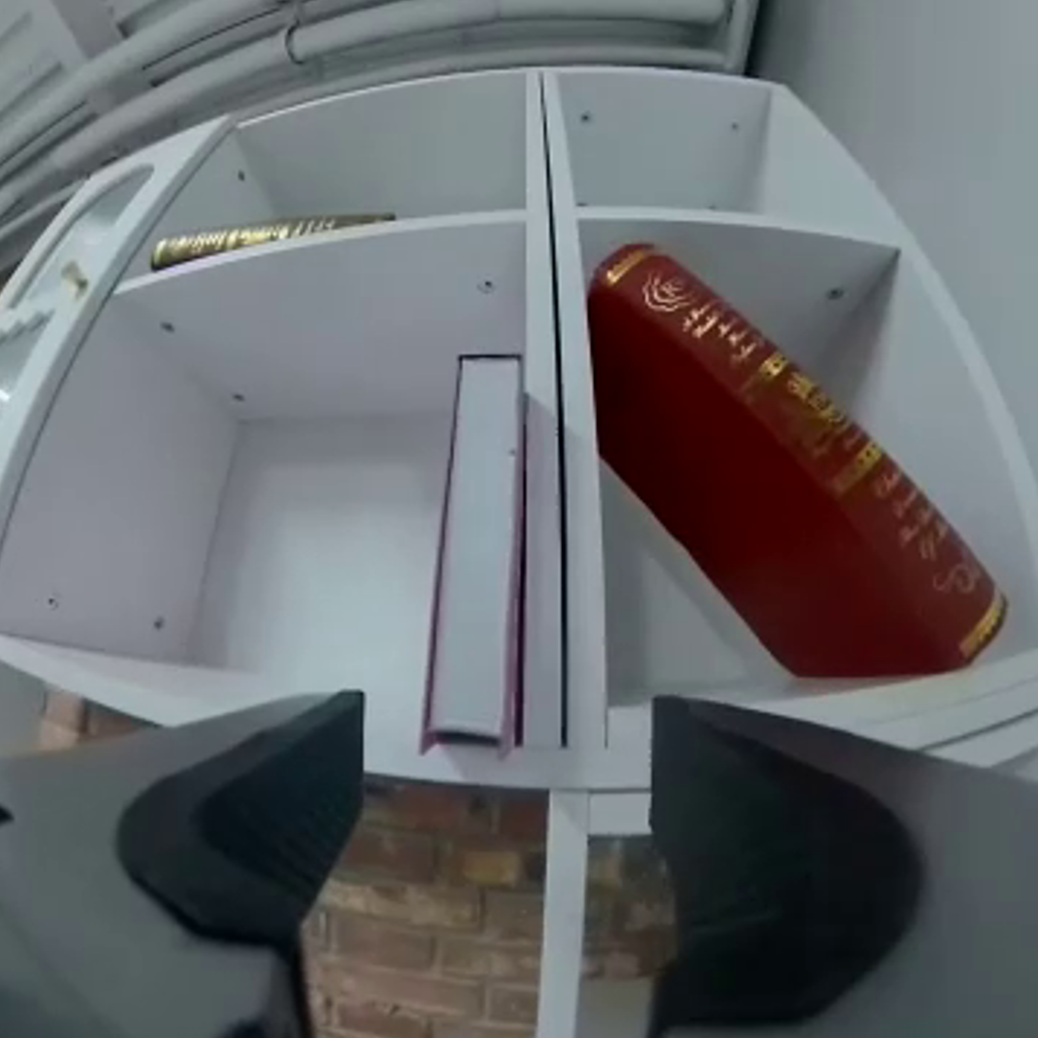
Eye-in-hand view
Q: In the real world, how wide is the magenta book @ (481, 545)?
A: 3.0 centimetres
